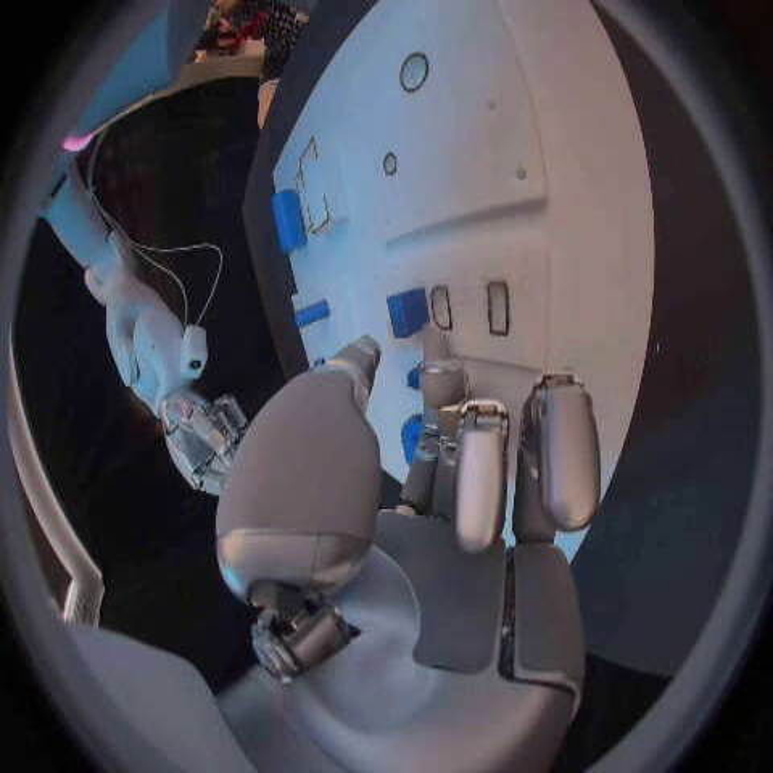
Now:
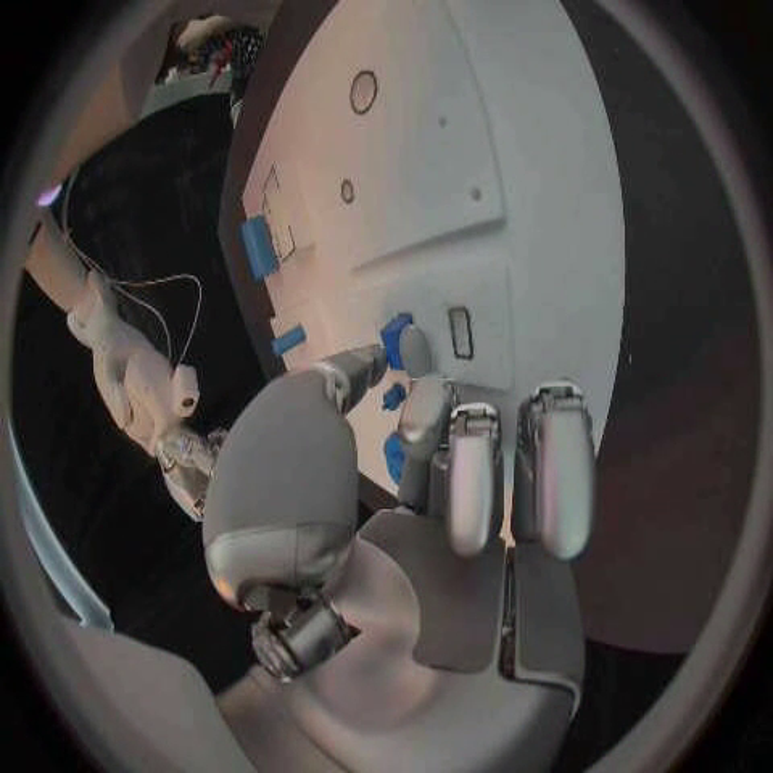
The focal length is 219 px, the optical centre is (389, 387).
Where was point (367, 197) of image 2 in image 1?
[410, 170]
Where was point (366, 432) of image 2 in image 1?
[386, 419]
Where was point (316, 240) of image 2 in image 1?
[351, 212]
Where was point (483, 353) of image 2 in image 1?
[519, 330]
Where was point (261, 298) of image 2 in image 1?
[284, 272]
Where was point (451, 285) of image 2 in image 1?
[491, 260]
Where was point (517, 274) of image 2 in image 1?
[556, 255]
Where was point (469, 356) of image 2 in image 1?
[505, 332]
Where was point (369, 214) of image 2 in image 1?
[411, 187]
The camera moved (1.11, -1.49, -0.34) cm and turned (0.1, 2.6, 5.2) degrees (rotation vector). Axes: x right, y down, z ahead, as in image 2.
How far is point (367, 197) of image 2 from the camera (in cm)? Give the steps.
Match in image 1: (410, 170)
Lens distortion: too large to triangulate
Depth by eye ≈ 10.8 cm
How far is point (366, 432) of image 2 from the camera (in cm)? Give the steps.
Match in image 1: (386, 419)
Lens distortion: too large to triangulate
Depth by eye ≈ 25.5 cm
